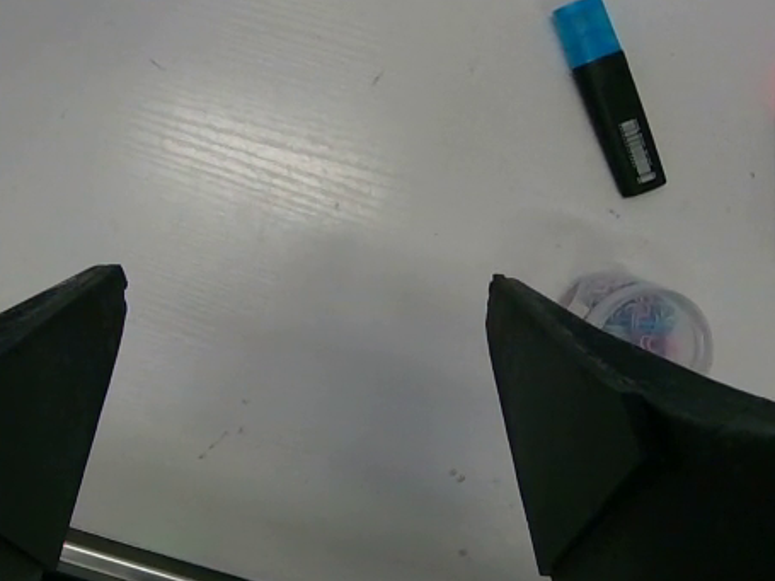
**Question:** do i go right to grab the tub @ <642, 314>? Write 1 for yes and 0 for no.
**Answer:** 1

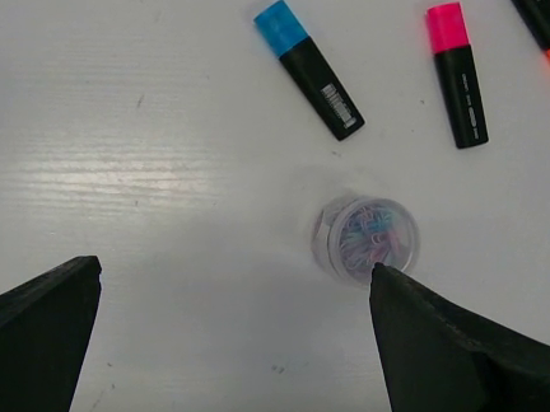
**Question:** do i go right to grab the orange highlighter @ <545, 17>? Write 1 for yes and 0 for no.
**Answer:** 1

